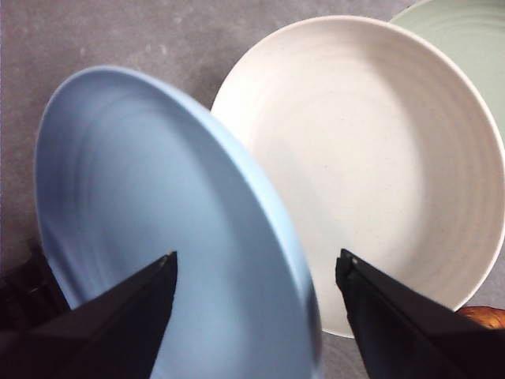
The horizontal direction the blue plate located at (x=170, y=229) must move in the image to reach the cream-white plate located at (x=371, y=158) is right.
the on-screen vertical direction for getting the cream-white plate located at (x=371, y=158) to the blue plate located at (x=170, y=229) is down
